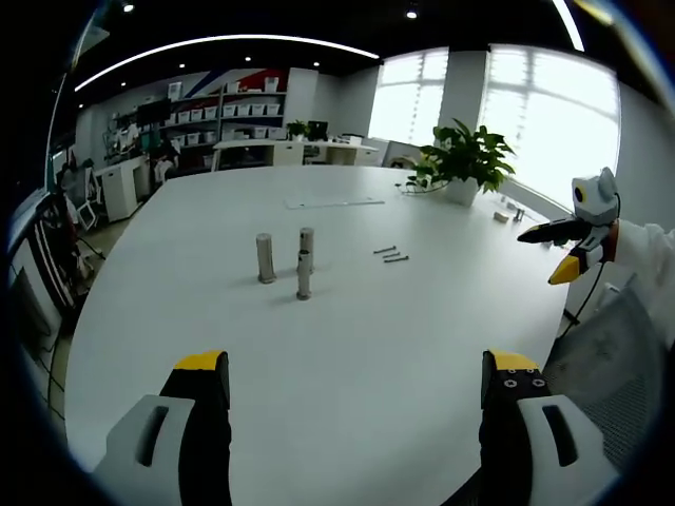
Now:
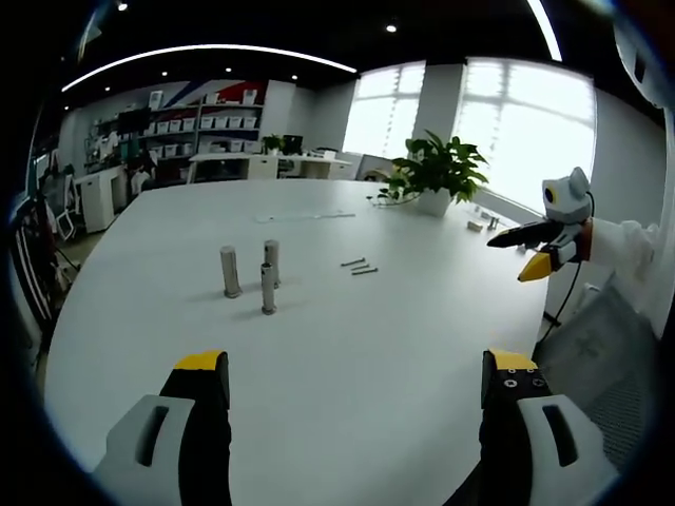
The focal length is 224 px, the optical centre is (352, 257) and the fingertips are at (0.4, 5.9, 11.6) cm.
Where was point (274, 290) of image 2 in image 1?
[309, 276]
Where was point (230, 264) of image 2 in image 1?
[266, 250]
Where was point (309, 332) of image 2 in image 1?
[343, 318]
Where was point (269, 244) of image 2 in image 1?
[305, 231]
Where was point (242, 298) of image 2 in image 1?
[276, 284]
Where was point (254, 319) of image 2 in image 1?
[289, 305]
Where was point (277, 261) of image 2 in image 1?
[312, 248]
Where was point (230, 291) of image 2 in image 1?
[264, 277]
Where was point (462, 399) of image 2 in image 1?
[473, 393]
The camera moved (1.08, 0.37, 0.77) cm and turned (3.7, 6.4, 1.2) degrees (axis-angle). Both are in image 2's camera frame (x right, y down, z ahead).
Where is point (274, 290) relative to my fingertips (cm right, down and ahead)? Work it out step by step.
Match in image 1: (309, 276)
Lens distortion: small
Corrected for the turn = (309, 276) rotated by (-3.7, -6.4, -1.2) degrees = (282, 293)
Parallax in x = 282 - 274 = 8 px, too small to triangulate
Depth ≈ 24.1 cm
Right of the camera ≈ -8.9 cm
Down from the camera ≈ 3.6 cm
From the fingertips = (right, down, depth) - fingertips = (-8.9, 3.6, 24.1) - (0.4, 5.9, 11.6) = (-9.3, -2.3, 12.5) cm
Is that point where the fingertips would close? no
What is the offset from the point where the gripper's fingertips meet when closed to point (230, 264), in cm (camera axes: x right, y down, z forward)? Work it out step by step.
Match in image 1: (266, 250)
Lens distortion: too large to triangulate
Depth ≈ 23.8 cm
Right of the camera ≈ -14.5 cm
Down from the camera ≈ 0.7 cm
From the fingertips = (right, down, depth) - fingertips = (-14.5, 0.7, 23.8) - (0.4, 5.9, 11.6) = (-14.9, -5.2, 12.2) cm
Is that point where the fingertips would close? no
